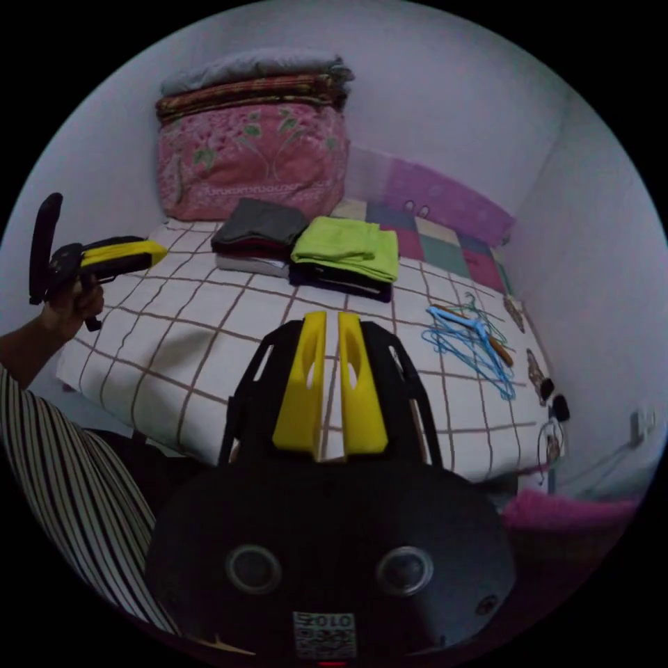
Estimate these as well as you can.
straight-line distance the green pants at <346, 247> to the grey garment at <261, 223> = 252 mm
viewer distance to point <354, 278> = 511 mm
farther from viewpoint point <304, 291> vs point <207, 228> = point <207, 228>
the green pants at <346, 247> observed depth = 478 mm
far object point <352, 180> vs the grey garment at <261, 223> = point <352, 180>
